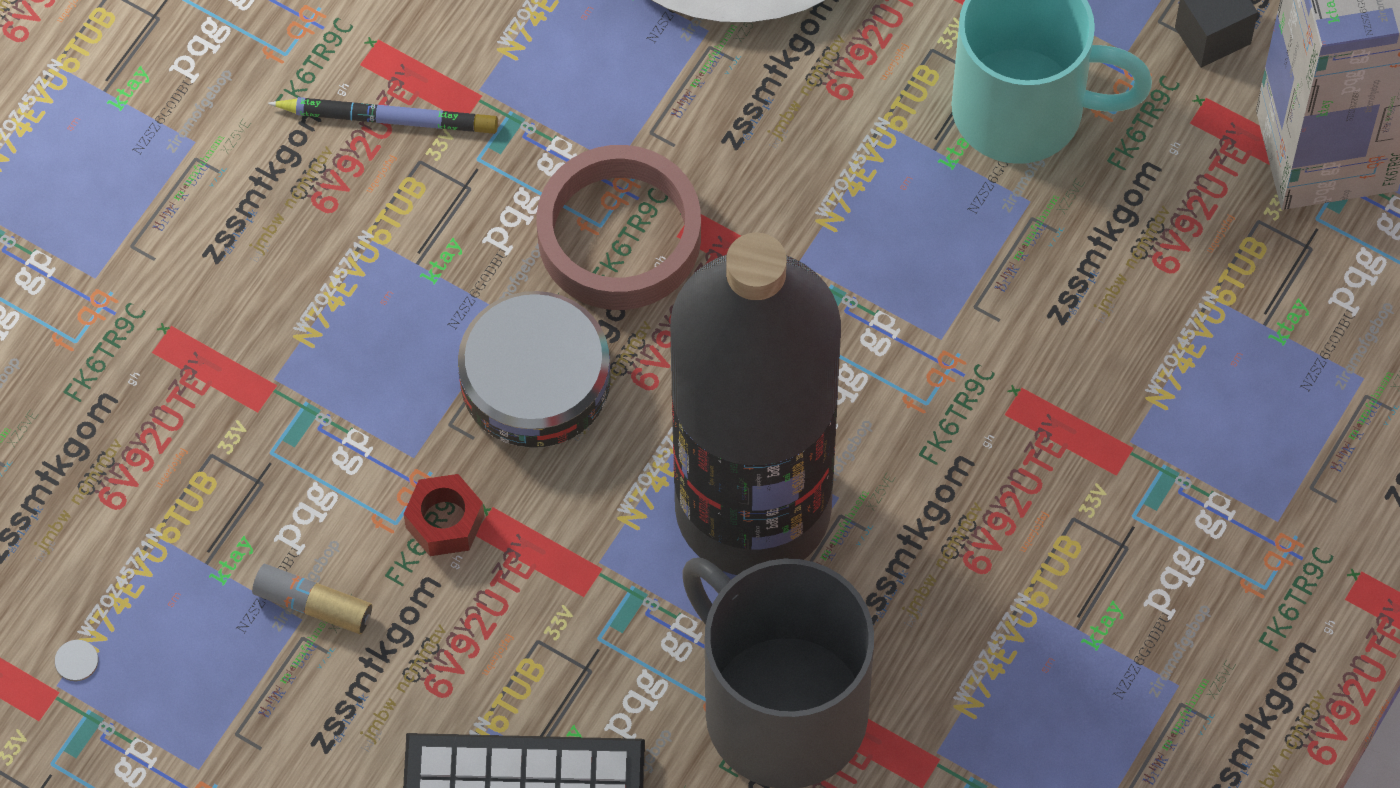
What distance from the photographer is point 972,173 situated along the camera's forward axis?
2.663 meters

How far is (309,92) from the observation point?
2687 millimetres

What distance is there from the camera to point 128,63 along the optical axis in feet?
8.844

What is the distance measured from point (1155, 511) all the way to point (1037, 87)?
0.246 m

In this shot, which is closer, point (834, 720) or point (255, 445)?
point (834, 720)

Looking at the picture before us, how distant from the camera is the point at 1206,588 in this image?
8.383 feet

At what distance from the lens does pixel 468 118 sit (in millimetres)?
2668

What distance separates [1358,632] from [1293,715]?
0.204 feet

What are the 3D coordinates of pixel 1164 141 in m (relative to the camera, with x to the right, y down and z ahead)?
(0.269, -0.146, 2.671)

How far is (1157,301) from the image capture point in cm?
262.8

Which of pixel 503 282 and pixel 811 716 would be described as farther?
pixel 503 282

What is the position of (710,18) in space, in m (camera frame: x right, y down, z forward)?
(0.006, -0.219, 2.685)

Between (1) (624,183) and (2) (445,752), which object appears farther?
(1) (624,183)

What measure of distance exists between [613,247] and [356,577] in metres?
0.248

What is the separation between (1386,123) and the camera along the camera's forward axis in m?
2.573

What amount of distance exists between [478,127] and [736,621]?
36.2 cm

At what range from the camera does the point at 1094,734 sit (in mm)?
2520
